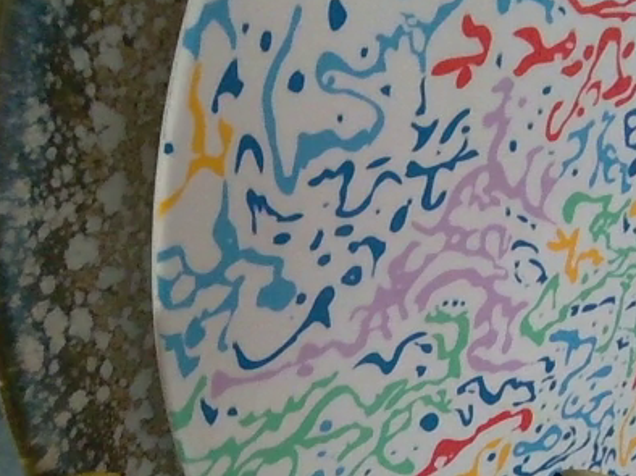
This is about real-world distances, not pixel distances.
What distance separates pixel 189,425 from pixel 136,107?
Roughly 4.8 centimeters.
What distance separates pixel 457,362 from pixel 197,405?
Roughly 6.5 centimeters.
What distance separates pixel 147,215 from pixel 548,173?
Roughly 8.9 centimeters.
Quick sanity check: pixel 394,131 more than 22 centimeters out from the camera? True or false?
False.
